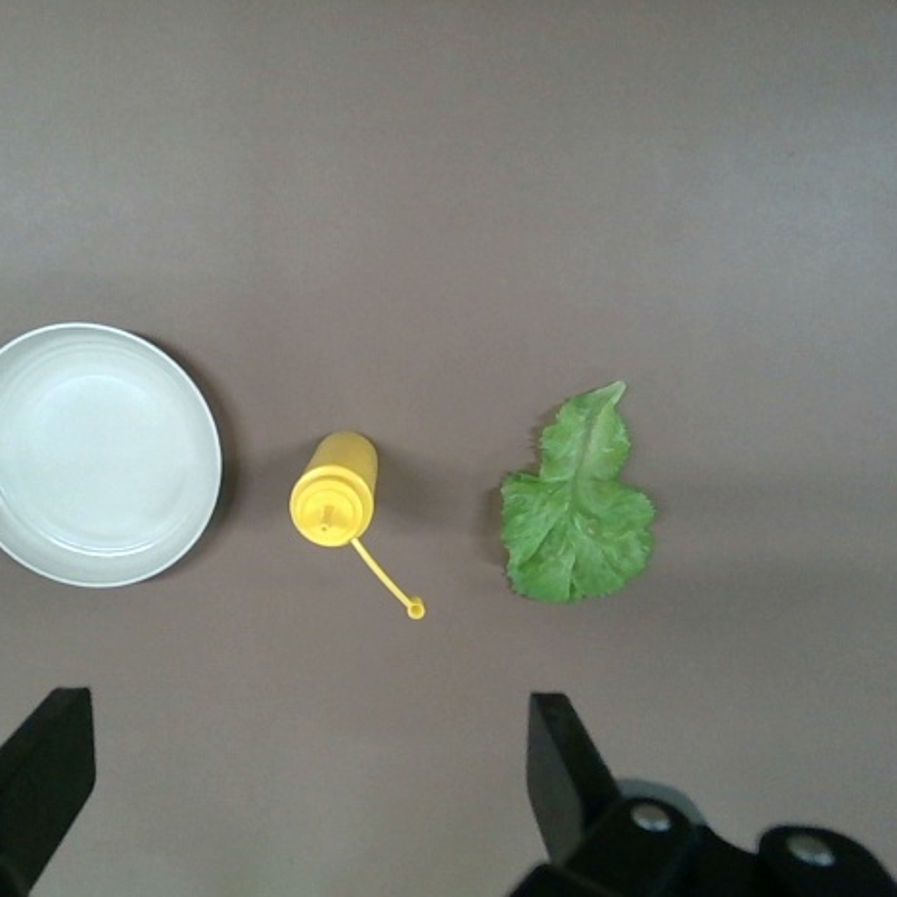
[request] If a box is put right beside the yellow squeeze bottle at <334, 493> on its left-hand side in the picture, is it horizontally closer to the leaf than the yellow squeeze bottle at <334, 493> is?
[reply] no
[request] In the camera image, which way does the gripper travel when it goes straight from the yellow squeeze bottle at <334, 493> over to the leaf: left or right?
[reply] right
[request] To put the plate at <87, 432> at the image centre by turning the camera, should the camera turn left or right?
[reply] left
